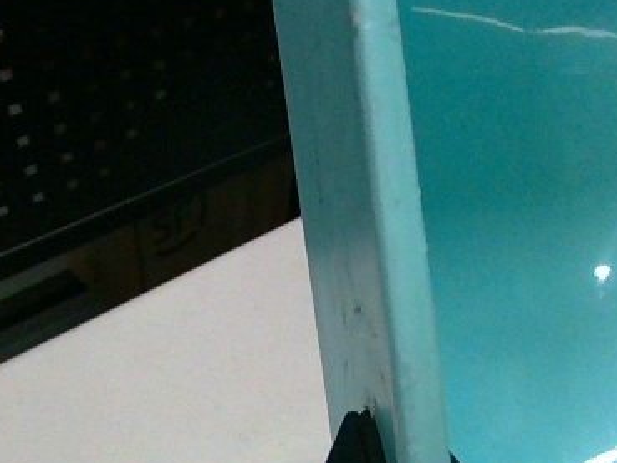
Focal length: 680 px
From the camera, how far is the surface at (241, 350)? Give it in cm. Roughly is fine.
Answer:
approximately 43 centimeters
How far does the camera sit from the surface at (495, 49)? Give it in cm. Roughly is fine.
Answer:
approximately 18 centimeters
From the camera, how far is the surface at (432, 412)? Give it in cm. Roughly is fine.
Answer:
approximately 6 centimeters
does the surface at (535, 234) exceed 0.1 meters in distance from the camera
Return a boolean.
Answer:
true
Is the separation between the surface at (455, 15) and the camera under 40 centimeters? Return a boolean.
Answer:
true
